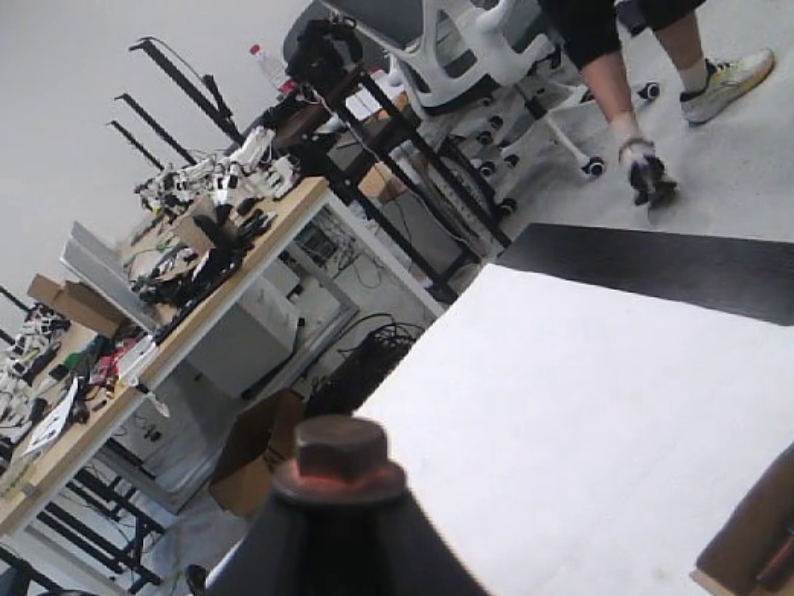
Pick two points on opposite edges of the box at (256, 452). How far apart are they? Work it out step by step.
Real size ~ 42.1 cm
Endpoints: (228, 509), (287, 391)
Size in the image = sqrt((287 - 228)**2 + (509 - 391)**2) = 132 px
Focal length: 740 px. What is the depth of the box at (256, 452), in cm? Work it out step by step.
Distance = focal length * real size / size in the image = 740 * 42.1 / 132 = 236.0 cm
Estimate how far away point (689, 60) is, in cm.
224.5
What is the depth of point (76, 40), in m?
4.391
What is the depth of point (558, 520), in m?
0.547
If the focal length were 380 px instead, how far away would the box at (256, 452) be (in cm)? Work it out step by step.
Distance = focal length * real size / size in the image = 380 * 42.1 / 132 = 121.2 cm
